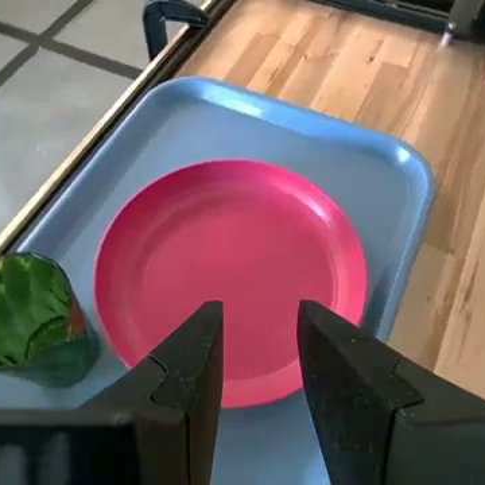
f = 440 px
(1) Is the pink-red plate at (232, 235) still farther away than 0.1m along the line the tool tip is pointing?
Solution: yes
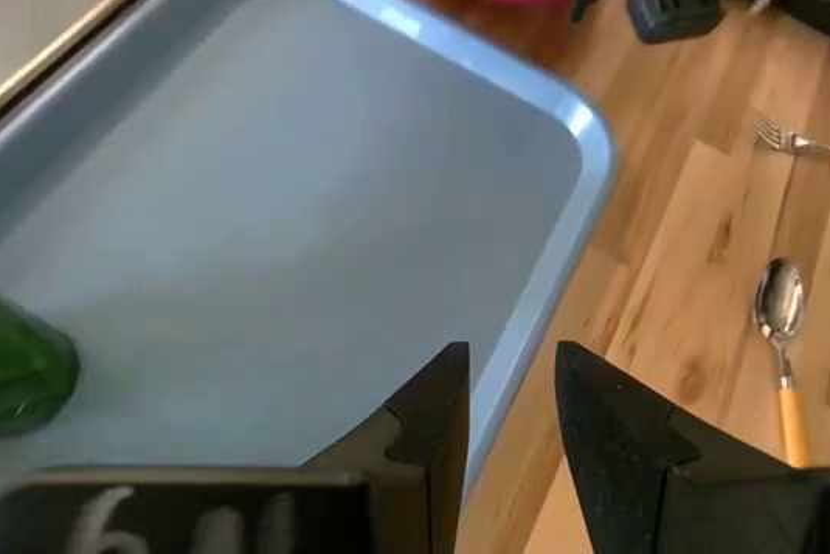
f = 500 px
(2) Is the spoon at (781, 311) still farther away than 0.15m along the line the tool tip is pointing?
Solution: yes
